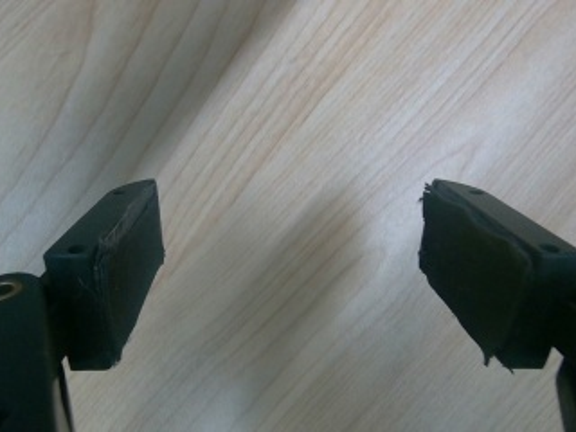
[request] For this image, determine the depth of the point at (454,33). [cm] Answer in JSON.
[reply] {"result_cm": 13.6}
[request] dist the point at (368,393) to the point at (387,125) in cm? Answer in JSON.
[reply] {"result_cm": 9.1}
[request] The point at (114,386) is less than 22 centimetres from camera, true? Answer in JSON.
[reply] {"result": true}
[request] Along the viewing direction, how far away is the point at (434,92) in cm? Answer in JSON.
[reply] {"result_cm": 13.6}
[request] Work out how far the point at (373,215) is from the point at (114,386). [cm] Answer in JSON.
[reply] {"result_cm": 10.3}
